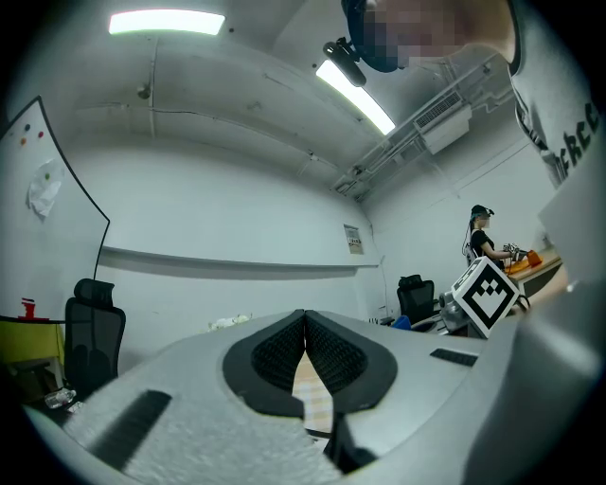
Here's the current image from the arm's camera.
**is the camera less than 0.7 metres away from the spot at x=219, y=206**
Nope

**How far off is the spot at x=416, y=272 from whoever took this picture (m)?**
2.01 metres

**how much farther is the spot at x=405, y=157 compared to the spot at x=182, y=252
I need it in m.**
1.21 metres

